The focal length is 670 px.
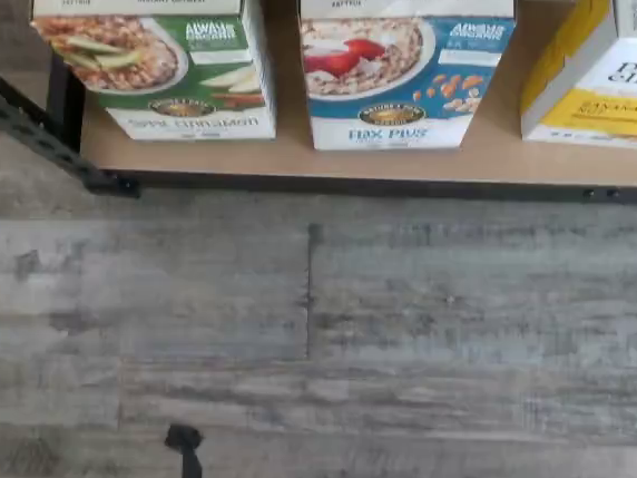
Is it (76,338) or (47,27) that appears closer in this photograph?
(47,27)

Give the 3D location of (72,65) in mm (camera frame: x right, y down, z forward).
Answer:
(-161, -114, 450)

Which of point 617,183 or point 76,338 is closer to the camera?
point 617,183

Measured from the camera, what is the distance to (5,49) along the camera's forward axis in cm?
71.2

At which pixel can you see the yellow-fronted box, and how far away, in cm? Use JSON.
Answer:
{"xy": [603, 71], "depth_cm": 43.4}

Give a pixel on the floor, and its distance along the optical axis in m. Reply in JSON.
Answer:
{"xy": [313, 339], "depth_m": 0.646}

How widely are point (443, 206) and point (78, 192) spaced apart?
1.200 feet

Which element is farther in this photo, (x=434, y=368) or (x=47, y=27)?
(x=434, y=368)

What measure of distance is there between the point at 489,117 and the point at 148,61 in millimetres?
302

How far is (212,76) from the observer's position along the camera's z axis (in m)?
0.46

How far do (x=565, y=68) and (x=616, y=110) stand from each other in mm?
54

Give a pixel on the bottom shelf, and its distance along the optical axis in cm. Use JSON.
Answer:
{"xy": [291, 162], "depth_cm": 59.3}

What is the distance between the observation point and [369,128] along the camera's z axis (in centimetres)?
53.2

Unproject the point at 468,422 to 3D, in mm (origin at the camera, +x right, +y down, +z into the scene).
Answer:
(141, 173, 627)

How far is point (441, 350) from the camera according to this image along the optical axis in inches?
25.12

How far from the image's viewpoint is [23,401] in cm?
65.2

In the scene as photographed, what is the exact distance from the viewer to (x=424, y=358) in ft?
2.09

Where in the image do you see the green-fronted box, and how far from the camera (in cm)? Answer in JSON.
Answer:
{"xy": [162, 66], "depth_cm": 44.8}

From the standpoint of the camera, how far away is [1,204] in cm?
68.3

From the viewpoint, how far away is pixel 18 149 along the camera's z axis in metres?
0.69

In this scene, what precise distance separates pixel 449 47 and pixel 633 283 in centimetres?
35.1
